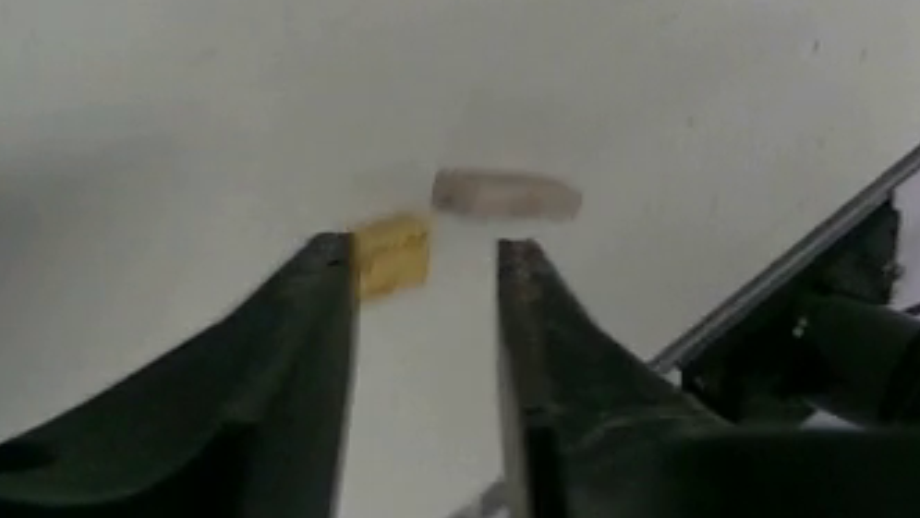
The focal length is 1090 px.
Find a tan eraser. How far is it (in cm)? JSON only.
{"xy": [392, 256], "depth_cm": 32.8}
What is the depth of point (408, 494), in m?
0.385
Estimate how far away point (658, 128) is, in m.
0.433
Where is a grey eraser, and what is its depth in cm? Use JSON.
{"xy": [508, 195], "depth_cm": 35.3}
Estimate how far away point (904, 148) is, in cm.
61.9
